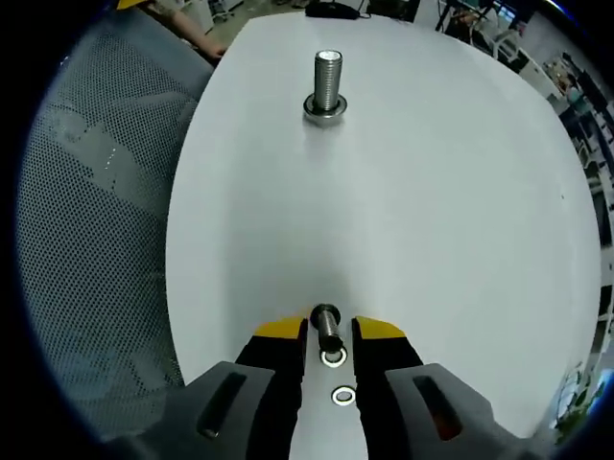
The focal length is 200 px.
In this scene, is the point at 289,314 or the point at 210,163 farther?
the point at 210,163

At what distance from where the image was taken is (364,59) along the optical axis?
0.20 meters

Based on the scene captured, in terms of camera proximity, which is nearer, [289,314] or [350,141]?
[289,314]

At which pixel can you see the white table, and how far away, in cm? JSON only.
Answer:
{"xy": [432, 192], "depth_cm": 15.5}

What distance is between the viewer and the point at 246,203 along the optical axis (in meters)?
0.15

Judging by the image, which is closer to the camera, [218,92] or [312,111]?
[312,111]

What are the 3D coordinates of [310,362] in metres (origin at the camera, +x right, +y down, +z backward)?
(-0.007, 0.096, -0.125)

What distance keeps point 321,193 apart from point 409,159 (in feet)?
0.28

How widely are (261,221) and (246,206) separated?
0.060ft

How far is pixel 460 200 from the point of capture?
6.09 inches

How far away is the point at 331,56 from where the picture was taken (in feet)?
0.33

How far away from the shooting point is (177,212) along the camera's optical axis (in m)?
0.15

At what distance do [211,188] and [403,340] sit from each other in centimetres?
17.3

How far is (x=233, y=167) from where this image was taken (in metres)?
0.16

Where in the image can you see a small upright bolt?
(327, 328)

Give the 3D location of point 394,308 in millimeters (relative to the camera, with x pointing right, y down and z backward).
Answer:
(55, 57, -135)

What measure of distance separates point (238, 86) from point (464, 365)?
38.2 centimetres

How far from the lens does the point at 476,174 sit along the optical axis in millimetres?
162

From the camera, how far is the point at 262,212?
0.15 m
